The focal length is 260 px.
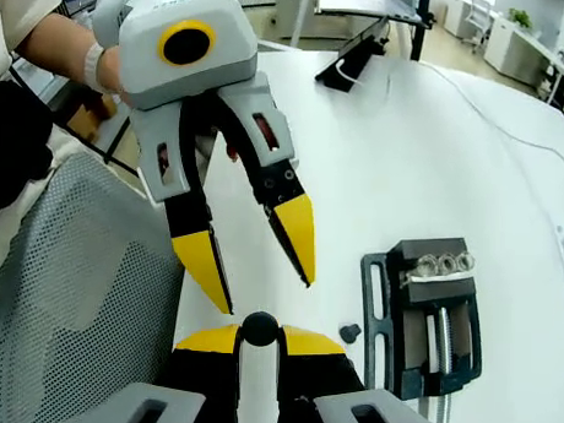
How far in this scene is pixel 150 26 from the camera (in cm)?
7.7

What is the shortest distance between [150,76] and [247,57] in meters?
0.05

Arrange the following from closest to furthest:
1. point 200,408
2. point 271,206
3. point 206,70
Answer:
point 200,408, point 206,70, point 271,206

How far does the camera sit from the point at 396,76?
46.9 centimetres

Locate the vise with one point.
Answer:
[423, 320]

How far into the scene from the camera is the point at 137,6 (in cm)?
7.6

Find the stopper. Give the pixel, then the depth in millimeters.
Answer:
(260, 327), 117 millimeters

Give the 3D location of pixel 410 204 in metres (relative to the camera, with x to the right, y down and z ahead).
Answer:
(0.159, -0.008, 0.295)

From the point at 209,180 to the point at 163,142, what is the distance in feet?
0.64

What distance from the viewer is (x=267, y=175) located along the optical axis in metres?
0.14

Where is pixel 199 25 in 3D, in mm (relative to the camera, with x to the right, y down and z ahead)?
(-33, -80, 86)

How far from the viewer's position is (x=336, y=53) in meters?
0.53

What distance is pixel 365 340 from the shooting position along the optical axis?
213mm

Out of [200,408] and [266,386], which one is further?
[266,386]

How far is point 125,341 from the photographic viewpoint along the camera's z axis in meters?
0.20

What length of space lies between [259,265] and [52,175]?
21.6 cm

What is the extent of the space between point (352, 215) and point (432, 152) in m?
0.18

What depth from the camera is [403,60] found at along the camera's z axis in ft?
1.71

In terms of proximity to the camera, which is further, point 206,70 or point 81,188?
point 81,188
